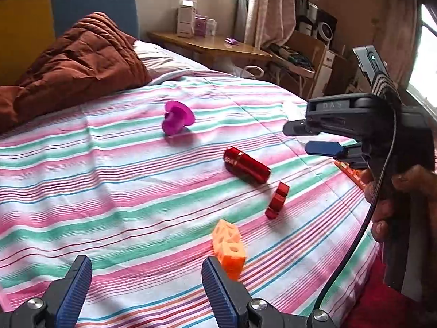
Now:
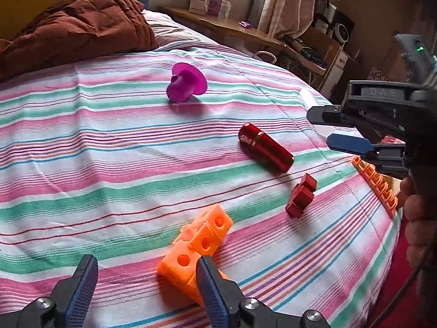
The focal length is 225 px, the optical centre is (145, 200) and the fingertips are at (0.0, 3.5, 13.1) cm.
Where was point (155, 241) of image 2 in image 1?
[161, 246]
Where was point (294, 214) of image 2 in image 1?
[271, 216]
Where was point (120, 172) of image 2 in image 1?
[131, 198]
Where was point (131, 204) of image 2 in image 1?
[141, 221]
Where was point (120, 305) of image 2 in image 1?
[139, 292]
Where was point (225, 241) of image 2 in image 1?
[214, 242]
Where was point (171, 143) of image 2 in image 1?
[168, 172]
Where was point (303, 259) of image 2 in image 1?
[282, 251]
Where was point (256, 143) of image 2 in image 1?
[237, 162]
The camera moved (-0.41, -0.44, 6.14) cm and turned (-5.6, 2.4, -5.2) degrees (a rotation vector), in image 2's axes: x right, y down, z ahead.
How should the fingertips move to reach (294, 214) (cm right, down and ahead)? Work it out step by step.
Same point in image 1: (271, 216)
Lens distortion: too large to triangulate
Depth: about 17.5 cm
Right of the camera: about 13.8 cm
Down from the camera: about 1.3 cm
Offset = (right, down, depth) - fingertips = (13.8, 1.3, 17.5) - (0.0, 3.5, 13.1) = (13.8, -2.2, 4.4) cm
Between the fingers? no
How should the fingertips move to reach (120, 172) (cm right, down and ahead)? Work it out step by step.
Same point in image 1: (131, 198)
Lens distortion: small
Corrected for the turn = (131, 198) rotated by (5.6, -2.4, 5.2) degrees = (123, 174)
Disparity in x = 123 - 120 = 3 px, too small to triangulate
Depth: about 19.1 cm
Right of the camera = (x - centre x) * depth / focal length = (120 - 145) * 19.1 / 225 = -2.1 cm
Down from the camera = (y - centre y) * depth / focal length = (172 - 200) * 19.1 / 225 = -2.4 cm
Offset = (right, down, depth) - fingertips = (-2.1, -2.4, 19.1) - (0.0, 3.5, 13.1) = (-2.1, -5.9, 6.0) cm
Between the fingers? no
